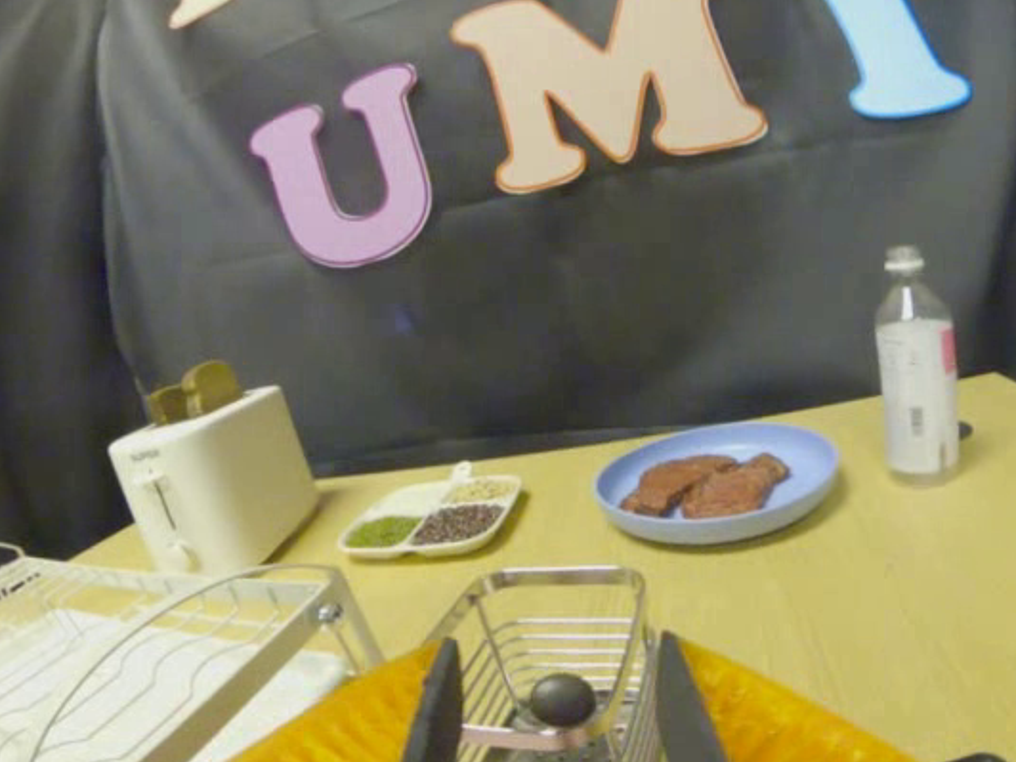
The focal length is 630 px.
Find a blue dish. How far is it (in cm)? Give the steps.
Location: (740, 440)
Edges: (600, 504), (837, 464)
Size in pixels = sqrt((837 - 600)^2 + (504 - 464)^2) = 240 px
Actual size: about 20.0 cm
Depth = focal length * actual size / size in pixels = 630 * 20.0 / 240 = 52.5 cm
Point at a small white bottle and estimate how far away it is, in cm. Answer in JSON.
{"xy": [917, 325], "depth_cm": 41.7}
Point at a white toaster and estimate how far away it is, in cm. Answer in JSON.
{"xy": [212, 472], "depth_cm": 49.6}
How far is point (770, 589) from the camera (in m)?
0.362
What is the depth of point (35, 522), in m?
0.738
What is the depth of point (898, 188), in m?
0.651
